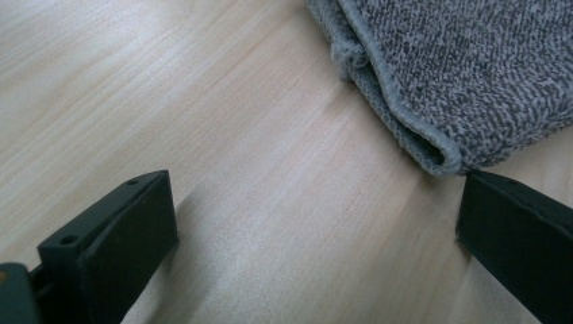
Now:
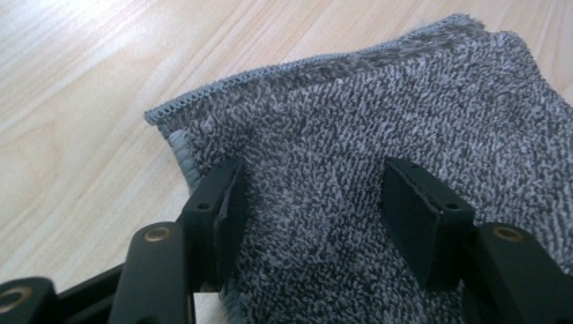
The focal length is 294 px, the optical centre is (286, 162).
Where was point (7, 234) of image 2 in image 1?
[154, 49]
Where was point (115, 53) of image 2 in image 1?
out of view
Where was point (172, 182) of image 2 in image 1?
[282, 25]
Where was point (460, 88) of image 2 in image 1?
out of view
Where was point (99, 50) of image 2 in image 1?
out of view
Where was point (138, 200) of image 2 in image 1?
[255, 34]
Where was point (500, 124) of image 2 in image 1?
out of view
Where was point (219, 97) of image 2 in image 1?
out of view
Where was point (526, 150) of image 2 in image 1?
out of view
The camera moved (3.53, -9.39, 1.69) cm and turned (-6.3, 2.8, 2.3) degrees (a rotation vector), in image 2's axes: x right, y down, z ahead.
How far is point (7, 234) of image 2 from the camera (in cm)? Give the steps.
Match in image 1: (154, 49)
Lens distortion: small
Corrected for the turn = (154, 49) rotated by (6.3, -2.8, -2.3) degrees = (124, 13)
Parallax in y = 13 - 234 = -221 px
Pixels from centre = 13 - 162 = -149 px
Depth = (focal length * move down - pixels from centre * move ahead) / parallax = (294 * (-9.39) - (-149) * 1.69) / (-221) = (-2760.66 - (-251.81)) / (-221) = -2508.85 / (-221) = 11.4 cm
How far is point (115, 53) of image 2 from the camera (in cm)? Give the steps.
Match in image 1: out of view, so can't triangulate
Depth ≈ 14.4 cm
